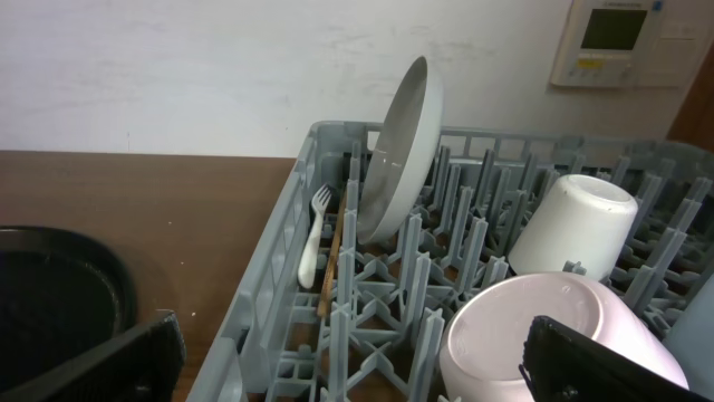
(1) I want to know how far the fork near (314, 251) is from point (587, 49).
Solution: 50 cm
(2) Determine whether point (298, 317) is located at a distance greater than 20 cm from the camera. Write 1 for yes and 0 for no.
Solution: 1
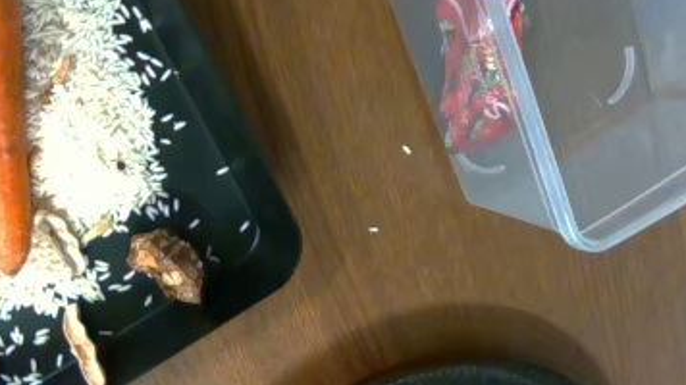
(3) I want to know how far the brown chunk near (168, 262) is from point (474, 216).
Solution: 19 cm
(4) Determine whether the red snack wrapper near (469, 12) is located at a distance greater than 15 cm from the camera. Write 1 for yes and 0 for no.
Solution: 1
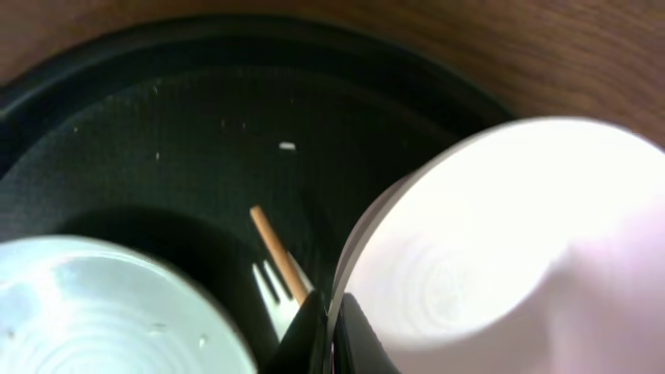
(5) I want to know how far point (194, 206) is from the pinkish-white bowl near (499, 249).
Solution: 13 cm
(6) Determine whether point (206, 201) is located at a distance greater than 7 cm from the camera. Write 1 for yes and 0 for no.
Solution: 1
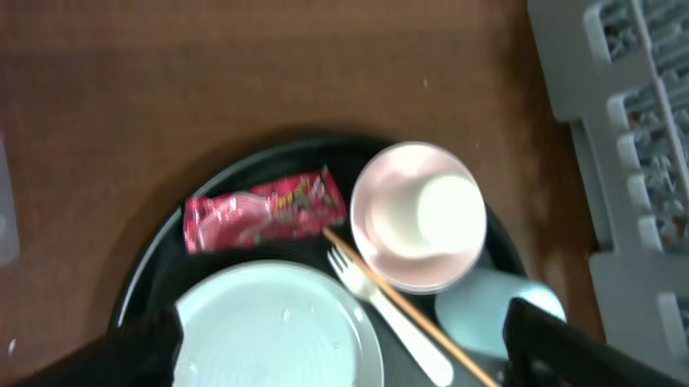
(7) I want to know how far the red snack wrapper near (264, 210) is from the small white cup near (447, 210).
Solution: 15 cm
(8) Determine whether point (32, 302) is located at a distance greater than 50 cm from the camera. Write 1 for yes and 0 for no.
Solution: 0
